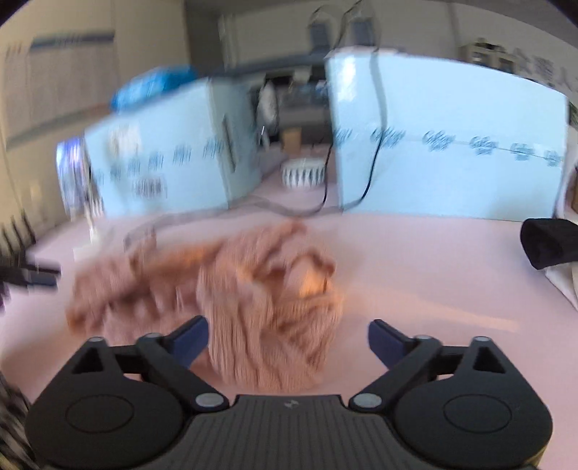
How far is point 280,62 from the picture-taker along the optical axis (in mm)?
436

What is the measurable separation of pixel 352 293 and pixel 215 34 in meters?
4.369

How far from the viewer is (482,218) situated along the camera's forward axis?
0.367m

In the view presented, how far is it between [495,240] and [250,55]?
4.236m

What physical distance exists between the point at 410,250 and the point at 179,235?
377mm

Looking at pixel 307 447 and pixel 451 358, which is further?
pixel 451 358

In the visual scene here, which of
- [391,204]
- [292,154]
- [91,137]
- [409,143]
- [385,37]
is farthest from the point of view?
[385,37]

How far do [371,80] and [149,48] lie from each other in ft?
9.999

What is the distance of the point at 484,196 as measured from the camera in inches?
15.44

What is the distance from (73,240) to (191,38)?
3.578 metres

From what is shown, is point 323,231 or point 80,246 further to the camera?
point 80,246

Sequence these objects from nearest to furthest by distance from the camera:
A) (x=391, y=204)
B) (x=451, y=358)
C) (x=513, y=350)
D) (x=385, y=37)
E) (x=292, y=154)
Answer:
(x=451, y=358) < (x=513, y=350) < (x=391, y=204) < (x=292, y=154) < (x=385, y=37)

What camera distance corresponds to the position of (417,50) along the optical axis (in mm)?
2613

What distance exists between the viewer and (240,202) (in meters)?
0.542

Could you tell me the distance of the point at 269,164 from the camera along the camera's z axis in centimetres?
78.9

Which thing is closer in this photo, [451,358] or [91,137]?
[451,358]

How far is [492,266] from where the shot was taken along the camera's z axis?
26.7 cm

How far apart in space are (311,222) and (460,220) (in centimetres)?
24.3

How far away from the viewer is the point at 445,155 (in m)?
0.378

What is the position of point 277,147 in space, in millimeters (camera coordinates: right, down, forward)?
(-54, -434, 1015)

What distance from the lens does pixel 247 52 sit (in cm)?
316.8

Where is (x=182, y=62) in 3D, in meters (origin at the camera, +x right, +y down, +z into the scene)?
(-1.351, -2.420, 2.523)

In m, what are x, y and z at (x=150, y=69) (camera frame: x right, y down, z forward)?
(-1.495, -1.992, 2.080)
